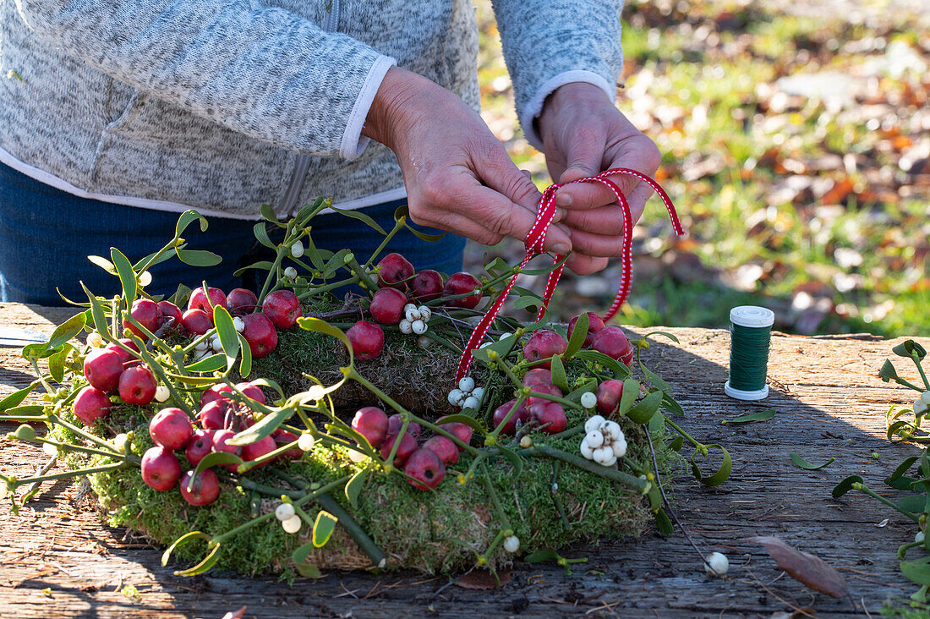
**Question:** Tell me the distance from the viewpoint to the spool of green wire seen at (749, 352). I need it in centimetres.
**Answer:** 94.6 cm.

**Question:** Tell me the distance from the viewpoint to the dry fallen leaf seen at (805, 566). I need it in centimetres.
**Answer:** 73.2 cm.

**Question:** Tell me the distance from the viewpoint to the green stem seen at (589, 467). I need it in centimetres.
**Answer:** 75.2 cm.

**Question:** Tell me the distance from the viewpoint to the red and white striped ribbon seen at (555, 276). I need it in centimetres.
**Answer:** 87.5 cm.

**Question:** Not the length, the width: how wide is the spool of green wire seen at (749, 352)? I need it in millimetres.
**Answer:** 29 mm.

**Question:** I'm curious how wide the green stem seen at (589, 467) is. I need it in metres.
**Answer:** 0.007 m.

